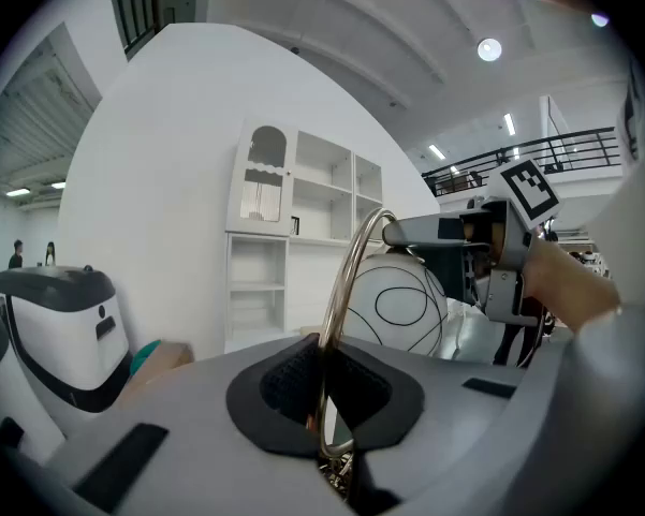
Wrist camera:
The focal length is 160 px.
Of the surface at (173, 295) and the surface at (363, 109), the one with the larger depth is the surface at (363, 109).
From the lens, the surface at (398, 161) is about 64.9 inches away.
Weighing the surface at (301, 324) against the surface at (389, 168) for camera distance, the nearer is the surface at (301, 324).
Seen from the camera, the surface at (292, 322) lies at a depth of 40.5 inches.
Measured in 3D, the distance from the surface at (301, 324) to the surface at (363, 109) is 88.0 inches.
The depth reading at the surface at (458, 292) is 6.7 inches.
